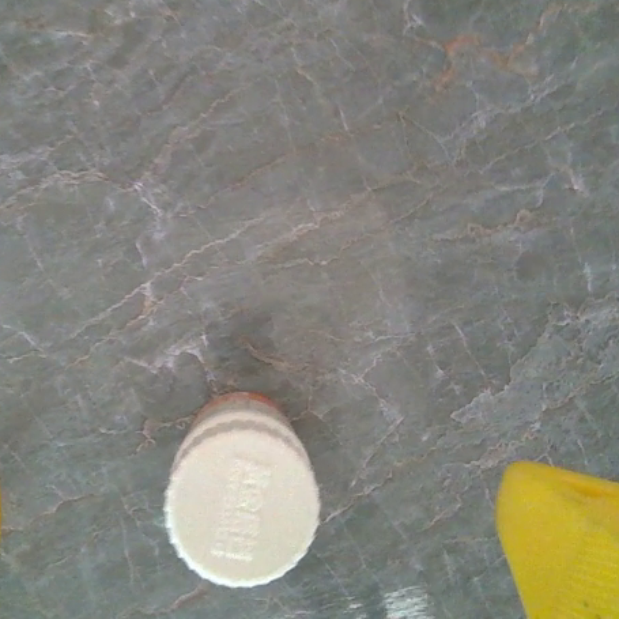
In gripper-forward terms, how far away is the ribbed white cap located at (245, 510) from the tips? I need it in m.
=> Only counting the approach direction, the ribbed white cap located at (245, 510) is forward of the fingertip plane by 0.030 m.
